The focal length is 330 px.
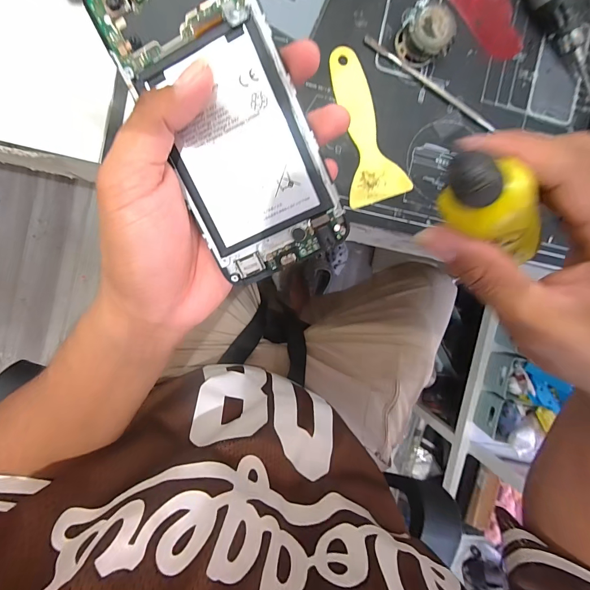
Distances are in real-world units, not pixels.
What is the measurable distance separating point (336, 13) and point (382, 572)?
1.253 ft

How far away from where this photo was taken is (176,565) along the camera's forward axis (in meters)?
0.171

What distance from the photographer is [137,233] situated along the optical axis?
0.135m

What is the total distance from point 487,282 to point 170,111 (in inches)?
6.45

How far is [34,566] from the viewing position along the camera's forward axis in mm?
166

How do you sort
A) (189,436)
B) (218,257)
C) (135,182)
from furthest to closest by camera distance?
1. (189,436)
2. (218,257)
3. (135,182)

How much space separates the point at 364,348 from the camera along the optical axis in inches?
20.02

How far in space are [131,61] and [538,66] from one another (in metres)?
0.334

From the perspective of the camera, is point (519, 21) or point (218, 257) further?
point (519, 21)

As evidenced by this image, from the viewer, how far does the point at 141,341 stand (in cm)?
18.0

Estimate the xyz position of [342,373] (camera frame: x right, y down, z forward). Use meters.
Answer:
(0.065, 0.111, 0.497)

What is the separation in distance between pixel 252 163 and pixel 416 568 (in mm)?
267

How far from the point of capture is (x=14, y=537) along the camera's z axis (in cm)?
16.9

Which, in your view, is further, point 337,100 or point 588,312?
point 337,100

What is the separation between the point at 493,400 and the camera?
2.829 ft

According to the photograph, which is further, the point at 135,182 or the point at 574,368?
the point at 574,368

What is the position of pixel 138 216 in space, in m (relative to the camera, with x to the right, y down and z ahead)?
(-0.068, -0.034, 0.133)

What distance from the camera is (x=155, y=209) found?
136mm

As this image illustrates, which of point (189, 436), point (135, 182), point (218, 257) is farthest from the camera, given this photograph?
point (189, 436)

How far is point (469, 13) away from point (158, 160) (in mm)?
297

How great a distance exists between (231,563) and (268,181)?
20.3cm

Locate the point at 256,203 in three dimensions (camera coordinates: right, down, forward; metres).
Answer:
(-0.021, -0.048, 0.167)

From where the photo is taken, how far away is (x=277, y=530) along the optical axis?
0.723 ft
